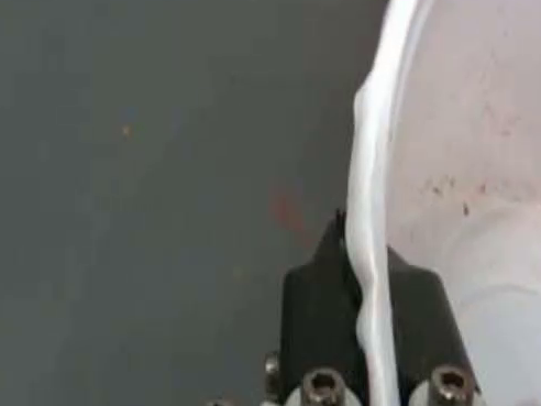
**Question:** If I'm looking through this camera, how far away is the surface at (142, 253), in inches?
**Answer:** 6.6

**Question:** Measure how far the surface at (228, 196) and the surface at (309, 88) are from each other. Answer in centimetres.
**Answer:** 5.5

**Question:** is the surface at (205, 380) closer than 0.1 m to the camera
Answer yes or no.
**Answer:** no

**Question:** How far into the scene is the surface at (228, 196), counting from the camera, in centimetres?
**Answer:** 18.5

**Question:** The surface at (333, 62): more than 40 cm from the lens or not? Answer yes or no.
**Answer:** no

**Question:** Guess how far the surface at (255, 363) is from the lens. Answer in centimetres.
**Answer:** 16.2

